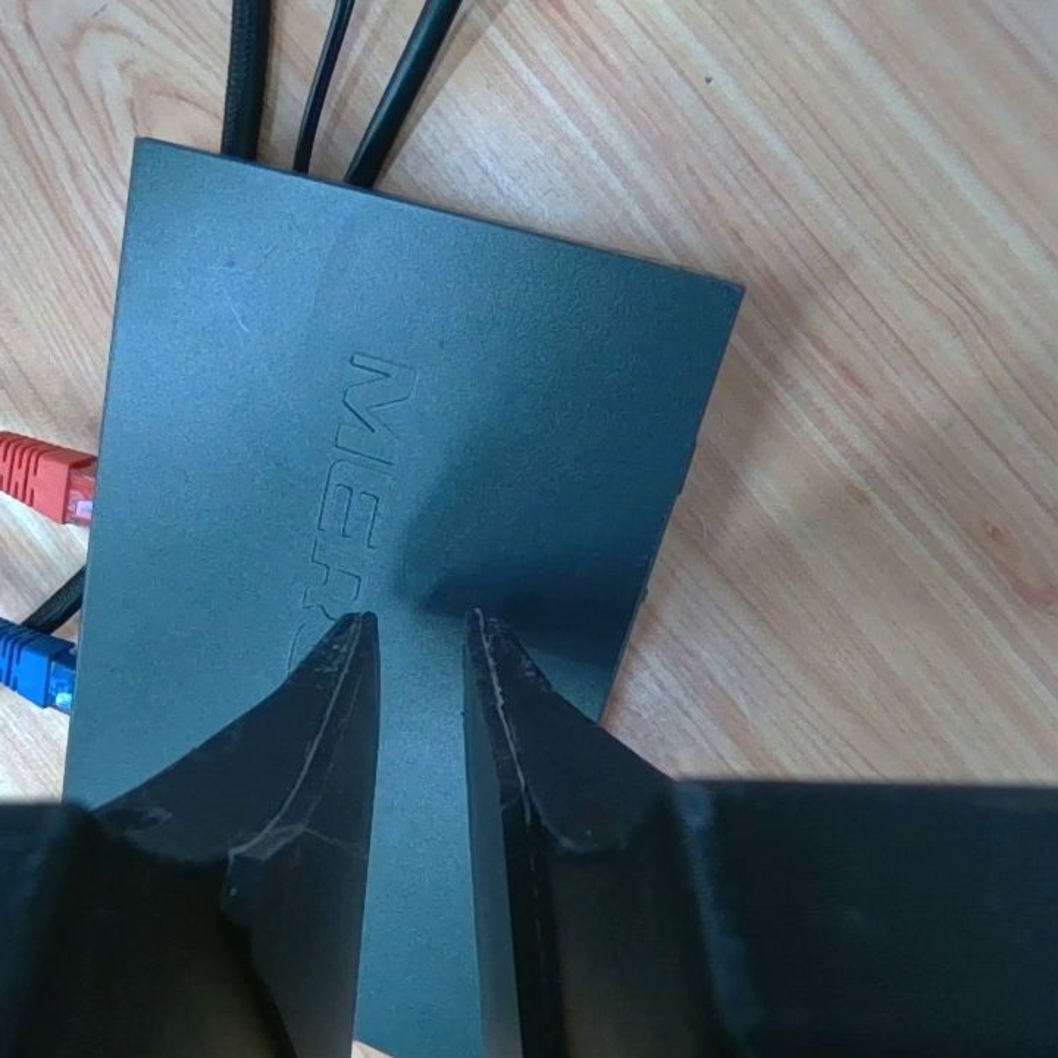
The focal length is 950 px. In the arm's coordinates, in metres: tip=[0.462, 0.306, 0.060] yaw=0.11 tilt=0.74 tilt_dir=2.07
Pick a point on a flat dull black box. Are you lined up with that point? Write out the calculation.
Flat dull black box: pixel (420, 375)
Going straight down, the gripper lands at: (438, 615)
Offset right in the picture ≈ -0.003 m
Offset up in the picture ≈ 0.040 m
Picture right, in the arm's axes = (cos(yaw), sin(yaw)) = (cos(0.11), sin(0.11)) = (0.994, 0.110)
Picture up, in the arm's axes = (-sin(yaw), cos(yaw)) = (-0.110, 0.994)
Move = offset right × picture right + offset up × picture up = -0.003 × (0.994, 0.110) + 0.040 × (-0.110, 0.994) = (-0.007, 0.039) m
Goal = tip + move = (0.462, 0.306) + (-0.007, 0.039) = (0.455, 0.345) m
Distance to move = √((-0.007)² + 0.039²) = 0.040 m
Lined up (within 0.02 m)? 0.040 ≥ 0.02, so no
